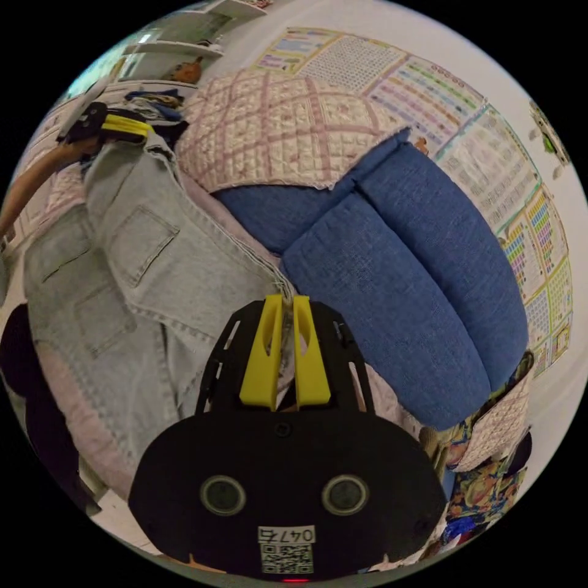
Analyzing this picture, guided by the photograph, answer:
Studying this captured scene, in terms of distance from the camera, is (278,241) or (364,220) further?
(278,241)

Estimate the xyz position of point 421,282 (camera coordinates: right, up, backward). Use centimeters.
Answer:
(58.7, 8.9, -69.6)

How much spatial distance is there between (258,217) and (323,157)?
1.533 feet

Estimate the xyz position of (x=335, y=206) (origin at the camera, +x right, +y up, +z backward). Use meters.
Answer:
(0.202, 0.499, -0.820)

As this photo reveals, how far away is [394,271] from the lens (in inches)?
28.18

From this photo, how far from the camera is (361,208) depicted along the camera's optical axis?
2.441 feet

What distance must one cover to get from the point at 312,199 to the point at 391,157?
537 millimetres

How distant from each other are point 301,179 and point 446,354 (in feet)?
3.740

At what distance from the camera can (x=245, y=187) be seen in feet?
2.638

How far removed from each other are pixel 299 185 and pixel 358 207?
311 mm

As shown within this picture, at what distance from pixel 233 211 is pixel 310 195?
476mm

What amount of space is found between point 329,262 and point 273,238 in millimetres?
358

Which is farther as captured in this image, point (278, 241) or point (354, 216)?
point (278, 241)

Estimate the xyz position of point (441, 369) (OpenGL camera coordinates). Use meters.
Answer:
(0.749, -0.353, -0.672)

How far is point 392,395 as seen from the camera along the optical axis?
79.8 centimetres

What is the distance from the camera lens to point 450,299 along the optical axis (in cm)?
67.5

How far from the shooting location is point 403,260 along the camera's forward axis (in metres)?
0.711

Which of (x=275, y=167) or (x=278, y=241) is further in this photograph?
(x=278, y=241)

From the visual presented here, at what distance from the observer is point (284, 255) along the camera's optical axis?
0.937m

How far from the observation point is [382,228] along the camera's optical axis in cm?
73.0

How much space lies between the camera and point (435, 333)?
0.684 metres
